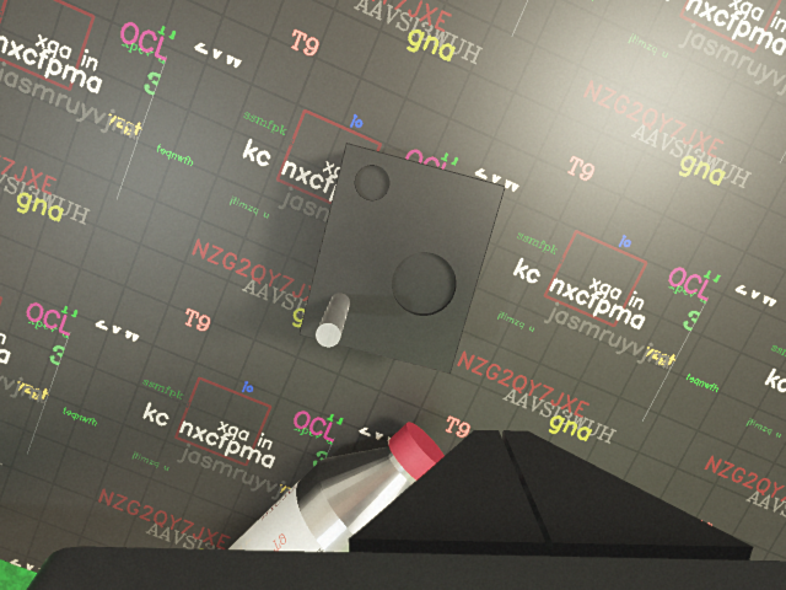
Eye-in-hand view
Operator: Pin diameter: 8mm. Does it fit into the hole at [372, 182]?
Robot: Yep
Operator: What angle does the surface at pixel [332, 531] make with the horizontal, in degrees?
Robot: 21
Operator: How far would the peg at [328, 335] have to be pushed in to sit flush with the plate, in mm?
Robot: 56
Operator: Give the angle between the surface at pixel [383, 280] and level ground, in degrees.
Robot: 0
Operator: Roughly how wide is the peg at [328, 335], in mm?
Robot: 8
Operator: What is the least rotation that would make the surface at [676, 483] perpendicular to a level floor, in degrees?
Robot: 90
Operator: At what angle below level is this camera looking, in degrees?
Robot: 79
